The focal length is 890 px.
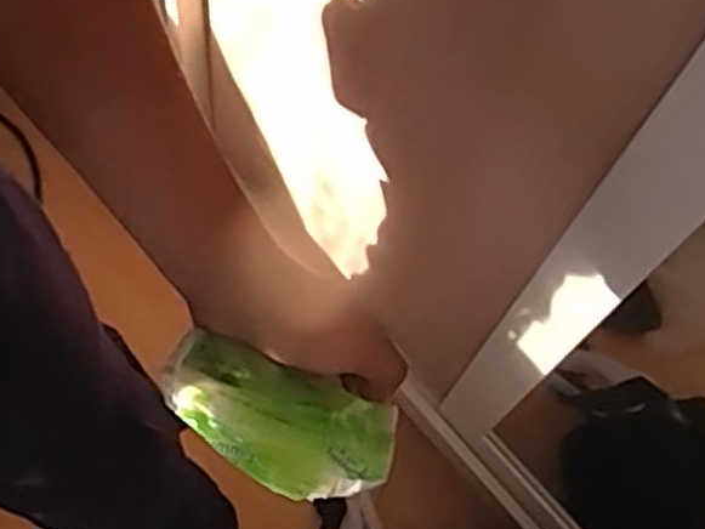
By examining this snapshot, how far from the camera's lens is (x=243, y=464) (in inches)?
18.28

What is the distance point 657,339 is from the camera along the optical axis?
1.392 metres

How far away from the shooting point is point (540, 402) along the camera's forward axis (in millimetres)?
1313

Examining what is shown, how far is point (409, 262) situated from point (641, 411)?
39.2 centimetres

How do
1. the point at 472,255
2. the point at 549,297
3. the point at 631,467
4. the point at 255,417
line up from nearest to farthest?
the point at 255,417 < the point at 549,297 < the point at 472,255 < the point at 631,467

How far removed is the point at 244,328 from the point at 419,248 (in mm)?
601

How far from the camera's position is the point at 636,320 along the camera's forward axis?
4.614 feet

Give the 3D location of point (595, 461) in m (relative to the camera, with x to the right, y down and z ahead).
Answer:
(0.339, 0.276, 1.258)

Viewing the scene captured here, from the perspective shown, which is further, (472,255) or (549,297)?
(472,255)

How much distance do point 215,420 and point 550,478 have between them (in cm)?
93.7

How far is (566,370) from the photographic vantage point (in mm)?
1394

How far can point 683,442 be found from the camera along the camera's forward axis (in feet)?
3.842

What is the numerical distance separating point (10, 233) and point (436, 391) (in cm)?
79.2

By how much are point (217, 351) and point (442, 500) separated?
89.8 centimetres

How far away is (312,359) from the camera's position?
47.5 centimetres

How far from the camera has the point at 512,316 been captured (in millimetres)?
912

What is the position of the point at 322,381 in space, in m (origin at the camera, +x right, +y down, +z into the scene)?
(-0.017, 0.065, 0.493)

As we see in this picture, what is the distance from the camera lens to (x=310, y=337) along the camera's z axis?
46.6 centimetres

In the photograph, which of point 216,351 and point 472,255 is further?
point 472,255

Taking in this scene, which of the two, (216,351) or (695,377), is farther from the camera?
(695,377)

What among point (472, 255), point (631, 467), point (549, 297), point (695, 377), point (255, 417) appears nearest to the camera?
point (255, 417)

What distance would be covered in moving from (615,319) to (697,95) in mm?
919

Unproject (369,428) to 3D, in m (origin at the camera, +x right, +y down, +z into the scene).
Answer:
(0.009, 0.090, 0.484)
